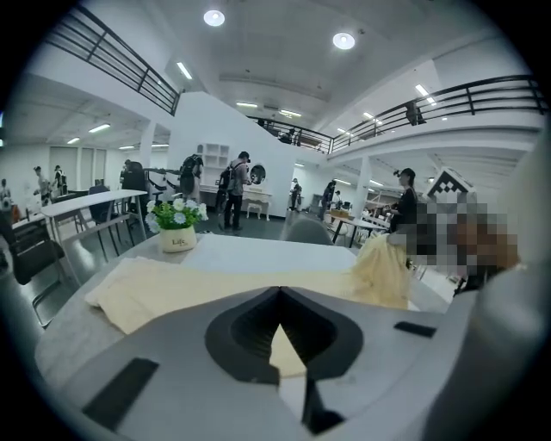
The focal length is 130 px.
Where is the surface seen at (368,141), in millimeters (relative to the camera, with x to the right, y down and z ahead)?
(2421, -2167, 2754)

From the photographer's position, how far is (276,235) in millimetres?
2785

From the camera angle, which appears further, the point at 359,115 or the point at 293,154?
the point at 359,115

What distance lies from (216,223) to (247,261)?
8.646ft

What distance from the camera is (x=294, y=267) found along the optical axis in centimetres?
43.6

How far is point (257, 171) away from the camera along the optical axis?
3627 mm

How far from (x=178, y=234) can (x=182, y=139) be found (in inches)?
172.13

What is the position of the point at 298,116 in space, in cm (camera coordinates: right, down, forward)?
(122.5, -634.7, 651.5)

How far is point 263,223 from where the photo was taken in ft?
11.126

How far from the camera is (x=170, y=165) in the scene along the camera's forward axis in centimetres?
308.3

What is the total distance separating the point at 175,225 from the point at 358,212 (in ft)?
12.710

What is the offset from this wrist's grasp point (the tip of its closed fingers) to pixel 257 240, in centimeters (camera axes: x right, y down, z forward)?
(-10.0, 3.3, 48.1)

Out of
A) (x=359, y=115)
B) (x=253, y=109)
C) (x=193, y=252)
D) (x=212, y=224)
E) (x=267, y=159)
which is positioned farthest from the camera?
(x=253, y=109)

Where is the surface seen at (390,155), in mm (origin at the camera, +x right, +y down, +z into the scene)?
(2733, -1624, 2366)

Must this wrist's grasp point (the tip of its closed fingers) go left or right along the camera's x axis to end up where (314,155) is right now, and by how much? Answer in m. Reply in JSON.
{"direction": "right", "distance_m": 1.559}

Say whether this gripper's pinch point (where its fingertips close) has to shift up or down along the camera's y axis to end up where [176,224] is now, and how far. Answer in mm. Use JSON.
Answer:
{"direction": "up", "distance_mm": 46}

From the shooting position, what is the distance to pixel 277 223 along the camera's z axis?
3.633 meters

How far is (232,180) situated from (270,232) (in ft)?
4.472

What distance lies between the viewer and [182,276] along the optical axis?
0.268m

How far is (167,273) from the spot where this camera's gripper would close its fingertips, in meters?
0.331

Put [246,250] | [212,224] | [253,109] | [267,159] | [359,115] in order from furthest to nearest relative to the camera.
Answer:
[253,109] > [359,115] > [267,159] > [212,224] > [246,250]

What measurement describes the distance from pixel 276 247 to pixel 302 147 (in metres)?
5.524

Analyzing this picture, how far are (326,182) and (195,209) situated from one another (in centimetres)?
658.4

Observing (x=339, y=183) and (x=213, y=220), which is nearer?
(x=213, y=220)

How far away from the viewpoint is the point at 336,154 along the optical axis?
4.360 meters

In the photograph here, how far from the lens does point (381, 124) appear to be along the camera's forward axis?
8.640ft

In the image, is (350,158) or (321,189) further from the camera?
(321,189)
